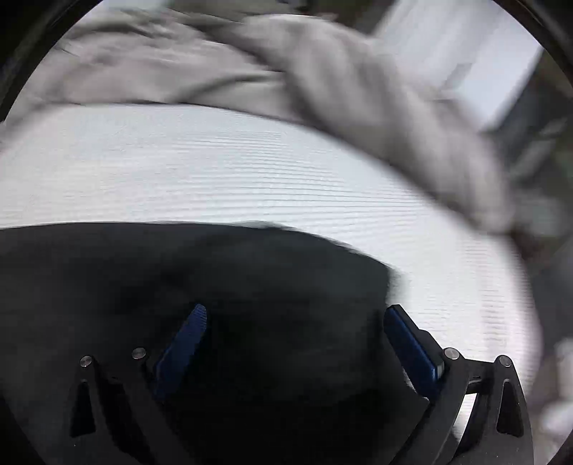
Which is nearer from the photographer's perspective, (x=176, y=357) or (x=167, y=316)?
(x=176, y=357)

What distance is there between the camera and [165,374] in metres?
0.061

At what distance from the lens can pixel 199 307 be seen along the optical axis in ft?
0.350

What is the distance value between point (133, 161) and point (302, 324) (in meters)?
0.214

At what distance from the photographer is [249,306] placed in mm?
120

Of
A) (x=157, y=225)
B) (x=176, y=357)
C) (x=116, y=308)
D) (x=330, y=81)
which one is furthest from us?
(x=330, y=81)

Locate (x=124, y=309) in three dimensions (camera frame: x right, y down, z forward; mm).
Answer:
(-98, 37, 96)

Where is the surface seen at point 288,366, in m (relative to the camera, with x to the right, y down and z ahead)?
(-0.002, 0.063, 0.103)

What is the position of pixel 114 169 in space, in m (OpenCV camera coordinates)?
(-0.172, -0.074, 0.150)

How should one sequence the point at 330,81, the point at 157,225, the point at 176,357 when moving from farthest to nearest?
the point at 330,81
the point at 157,225
the point at 176,357

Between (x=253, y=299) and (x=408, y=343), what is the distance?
0.087 metres

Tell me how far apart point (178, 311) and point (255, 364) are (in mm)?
52

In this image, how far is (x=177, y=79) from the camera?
0.263 meters

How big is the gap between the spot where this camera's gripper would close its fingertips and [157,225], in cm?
11.1

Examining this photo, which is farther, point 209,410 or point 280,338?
point 280,338

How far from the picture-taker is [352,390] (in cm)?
9.8

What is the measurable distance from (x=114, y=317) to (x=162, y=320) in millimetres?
33

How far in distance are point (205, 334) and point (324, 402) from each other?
73 mm

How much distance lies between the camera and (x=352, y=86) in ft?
0.984

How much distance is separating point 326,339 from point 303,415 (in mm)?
46

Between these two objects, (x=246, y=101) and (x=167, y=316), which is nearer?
(x=167, y=316)

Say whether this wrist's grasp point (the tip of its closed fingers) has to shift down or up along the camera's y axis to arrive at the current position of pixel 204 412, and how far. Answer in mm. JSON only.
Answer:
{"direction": "down", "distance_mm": 46}

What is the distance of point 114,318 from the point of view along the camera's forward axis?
0.091m

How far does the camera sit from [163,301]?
10.8 centimetres

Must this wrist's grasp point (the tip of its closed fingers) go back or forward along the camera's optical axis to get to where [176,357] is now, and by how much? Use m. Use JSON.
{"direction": "back", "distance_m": 0.056}

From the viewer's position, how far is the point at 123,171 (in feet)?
0.501

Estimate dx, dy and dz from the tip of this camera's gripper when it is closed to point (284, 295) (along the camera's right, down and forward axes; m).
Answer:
(-0.006, -0.007, 0.000)
